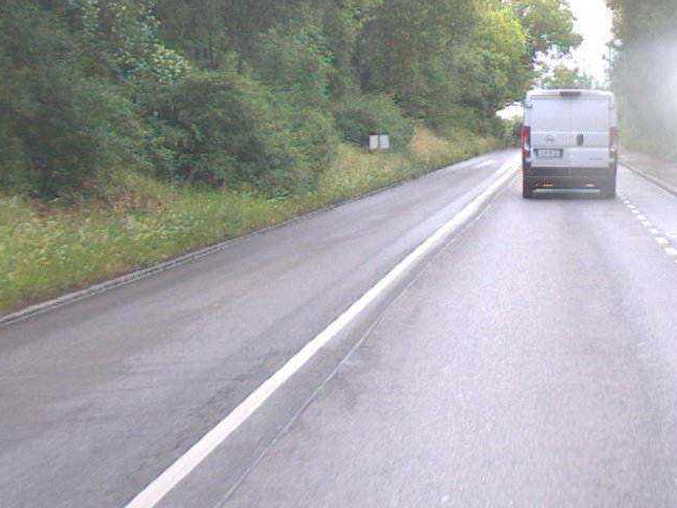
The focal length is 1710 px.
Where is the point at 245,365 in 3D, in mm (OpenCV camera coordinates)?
(-599, 699, 11582)

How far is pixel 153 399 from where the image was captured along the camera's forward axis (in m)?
10.3

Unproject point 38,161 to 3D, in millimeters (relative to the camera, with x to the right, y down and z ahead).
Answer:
(-4379, -1336, 26261)

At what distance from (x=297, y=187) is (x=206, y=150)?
281 cm

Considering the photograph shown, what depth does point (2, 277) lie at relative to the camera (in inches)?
670

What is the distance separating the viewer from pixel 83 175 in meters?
26.1

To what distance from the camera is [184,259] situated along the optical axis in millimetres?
23157

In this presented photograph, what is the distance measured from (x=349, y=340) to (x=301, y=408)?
3024mm

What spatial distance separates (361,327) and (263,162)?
19.6m

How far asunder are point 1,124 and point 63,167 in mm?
1211

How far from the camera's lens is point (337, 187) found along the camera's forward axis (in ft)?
129

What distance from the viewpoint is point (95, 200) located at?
84.2 ft

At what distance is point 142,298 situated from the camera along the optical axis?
17633 millimetres

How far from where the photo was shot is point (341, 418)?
354 inches

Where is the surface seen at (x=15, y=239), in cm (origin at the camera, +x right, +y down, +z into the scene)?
(-331, -17, 1854)

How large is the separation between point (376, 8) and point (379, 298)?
57.9m

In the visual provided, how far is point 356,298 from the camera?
51.3ft
